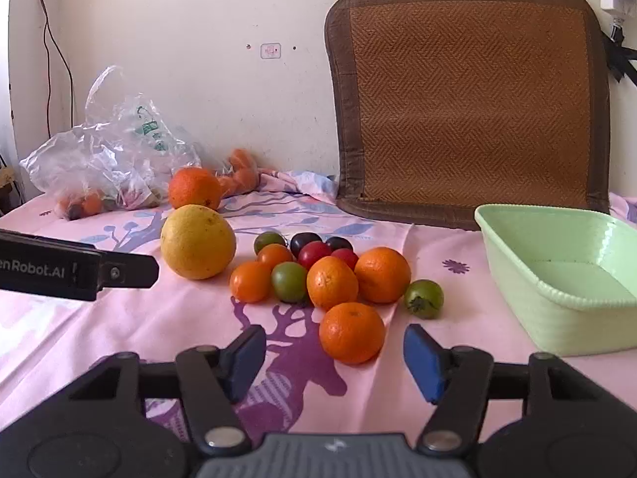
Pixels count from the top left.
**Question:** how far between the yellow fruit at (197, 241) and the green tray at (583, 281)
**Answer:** roughly 33.9 cm

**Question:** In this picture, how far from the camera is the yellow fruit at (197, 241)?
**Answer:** 27.3 cm from the camera.

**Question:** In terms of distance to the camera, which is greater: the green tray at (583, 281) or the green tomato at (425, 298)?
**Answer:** The green tray, by depth.

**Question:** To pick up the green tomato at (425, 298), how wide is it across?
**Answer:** I'd put it at 2.6 cm.

